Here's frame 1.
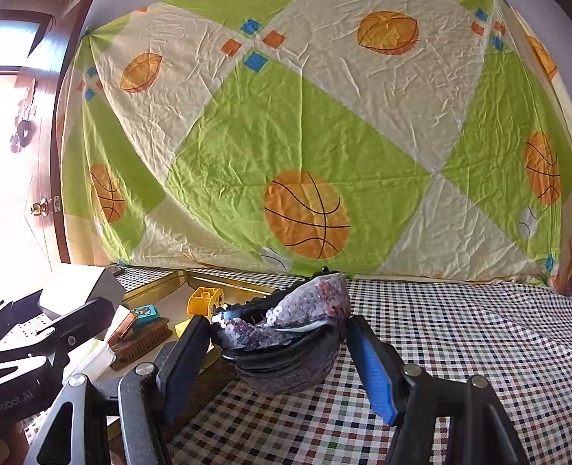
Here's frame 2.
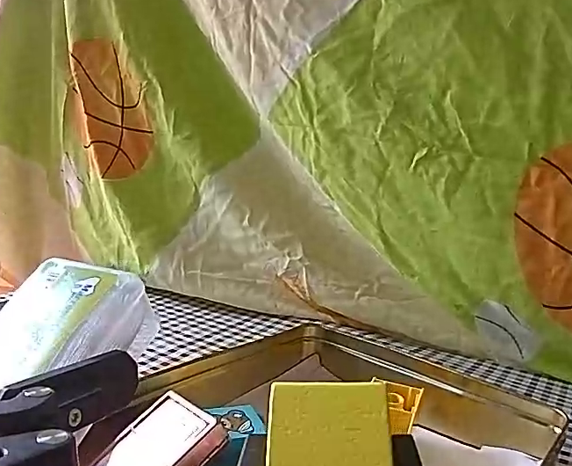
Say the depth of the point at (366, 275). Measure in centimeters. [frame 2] 49.9 centimetres
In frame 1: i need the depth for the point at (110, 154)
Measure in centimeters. 50.9 centimetres
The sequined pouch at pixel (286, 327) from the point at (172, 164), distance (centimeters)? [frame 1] 48.5 centimetres
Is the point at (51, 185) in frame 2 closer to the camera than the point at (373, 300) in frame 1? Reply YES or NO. NO
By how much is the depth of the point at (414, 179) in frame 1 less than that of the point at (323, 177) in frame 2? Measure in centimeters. 10.1 centimetres
